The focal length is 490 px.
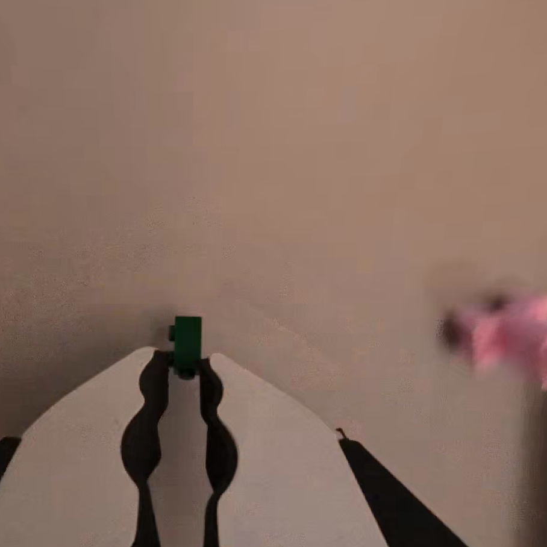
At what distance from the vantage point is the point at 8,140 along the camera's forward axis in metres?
0.136

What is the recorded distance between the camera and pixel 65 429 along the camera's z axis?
0.086m

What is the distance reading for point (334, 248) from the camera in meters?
0.166

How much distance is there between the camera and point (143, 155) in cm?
14.5

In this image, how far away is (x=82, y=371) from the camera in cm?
15.5

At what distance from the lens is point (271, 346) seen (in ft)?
0.553

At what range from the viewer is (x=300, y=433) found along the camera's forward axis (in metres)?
0.094

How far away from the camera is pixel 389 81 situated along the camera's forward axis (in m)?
0.158
